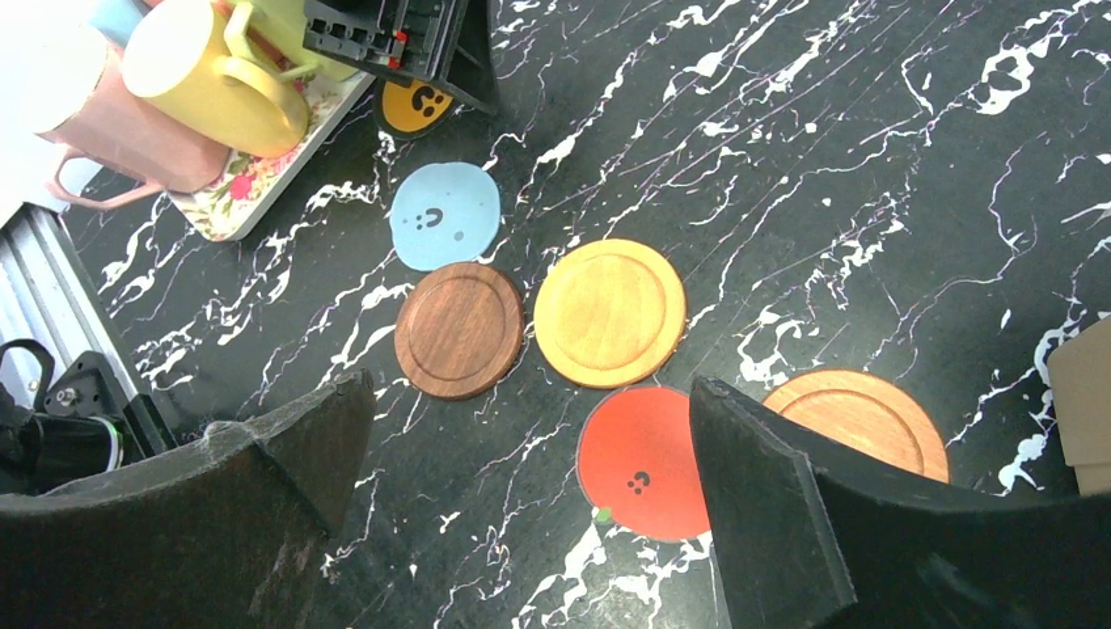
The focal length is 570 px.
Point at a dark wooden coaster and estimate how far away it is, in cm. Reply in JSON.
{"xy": [460, 321], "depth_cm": 36.1}
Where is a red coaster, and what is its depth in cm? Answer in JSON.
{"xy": [638, 471], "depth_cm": 30.4}
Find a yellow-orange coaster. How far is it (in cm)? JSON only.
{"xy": [611, 300], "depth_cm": 33.2}
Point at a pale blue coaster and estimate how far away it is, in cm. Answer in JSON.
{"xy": [446, 212], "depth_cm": 39.5}
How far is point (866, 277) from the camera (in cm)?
29.7
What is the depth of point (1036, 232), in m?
0.28
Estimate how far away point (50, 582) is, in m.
0.06
